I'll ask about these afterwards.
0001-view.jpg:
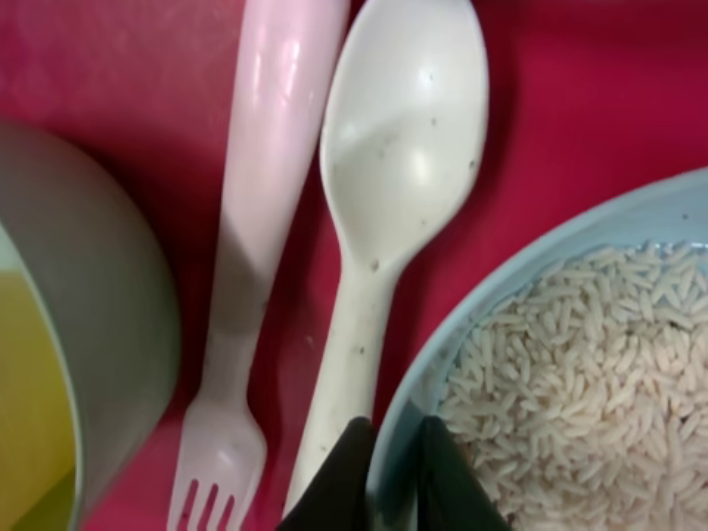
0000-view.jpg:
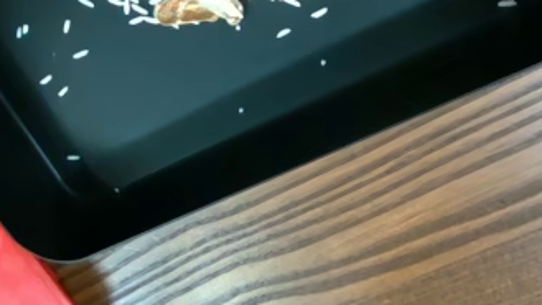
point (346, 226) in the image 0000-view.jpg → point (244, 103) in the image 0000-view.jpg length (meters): 0.08
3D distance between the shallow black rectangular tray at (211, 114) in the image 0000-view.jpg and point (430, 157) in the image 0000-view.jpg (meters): 0.10
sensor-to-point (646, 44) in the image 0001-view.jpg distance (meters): 0.09
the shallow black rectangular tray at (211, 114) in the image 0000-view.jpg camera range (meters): 0.23
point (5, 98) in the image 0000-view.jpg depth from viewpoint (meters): 0.23
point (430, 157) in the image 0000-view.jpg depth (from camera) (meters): 0.24
